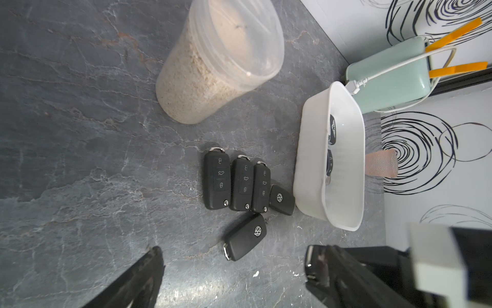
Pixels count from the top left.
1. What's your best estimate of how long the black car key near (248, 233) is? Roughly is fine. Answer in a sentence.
That's around 7 centimeters.
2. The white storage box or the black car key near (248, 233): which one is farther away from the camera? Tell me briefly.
The white storage box, by depth.
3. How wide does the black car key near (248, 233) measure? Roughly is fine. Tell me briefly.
Just about 4 centimeters.
